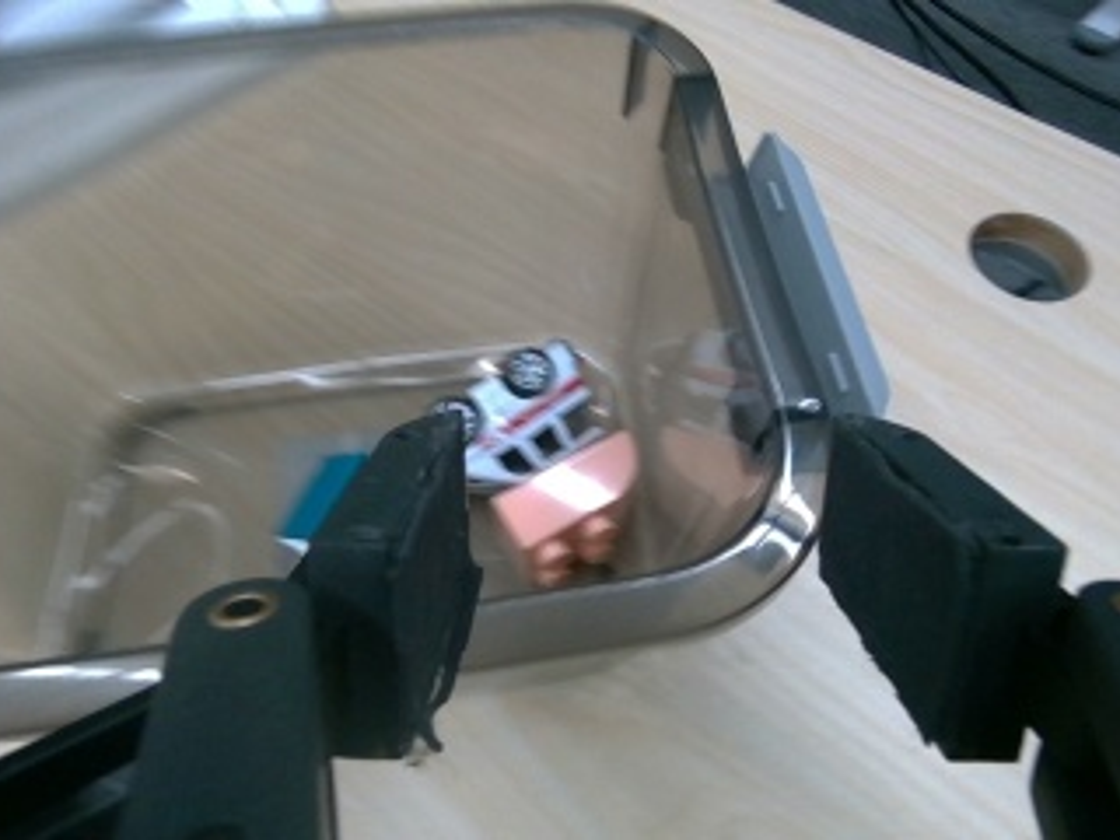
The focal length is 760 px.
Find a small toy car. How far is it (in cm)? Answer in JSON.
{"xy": [526, 411], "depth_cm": 23.7}
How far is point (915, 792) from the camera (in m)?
0.222
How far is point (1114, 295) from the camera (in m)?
0.311
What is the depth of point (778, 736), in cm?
23.0
